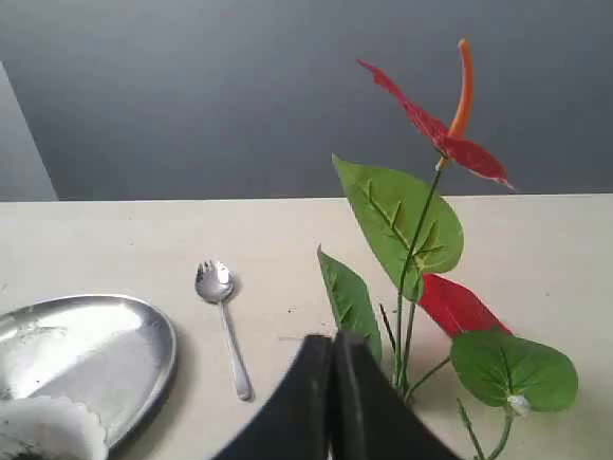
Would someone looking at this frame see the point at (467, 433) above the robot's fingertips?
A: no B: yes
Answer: A
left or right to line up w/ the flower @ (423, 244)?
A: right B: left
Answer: A
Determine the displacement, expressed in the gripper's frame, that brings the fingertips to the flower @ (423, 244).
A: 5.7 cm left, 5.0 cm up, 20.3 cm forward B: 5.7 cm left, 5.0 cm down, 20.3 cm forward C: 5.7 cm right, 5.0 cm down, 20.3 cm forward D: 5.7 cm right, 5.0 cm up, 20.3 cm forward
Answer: C
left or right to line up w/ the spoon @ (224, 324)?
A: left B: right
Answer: A
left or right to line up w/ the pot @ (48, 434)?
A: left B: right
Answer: A
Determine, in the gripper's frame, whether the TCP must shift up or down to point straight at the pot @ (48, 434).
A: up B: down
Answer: B
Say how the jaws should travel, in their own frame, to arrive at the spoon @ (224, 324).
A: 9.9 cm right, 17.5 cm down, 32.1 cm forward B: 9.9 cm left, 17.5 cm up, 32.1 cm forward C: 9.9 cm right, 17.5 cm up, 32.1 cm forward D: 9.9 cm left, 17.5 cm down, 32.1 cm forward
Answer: D
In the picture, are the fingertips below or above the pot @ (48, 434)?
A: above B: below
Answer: A
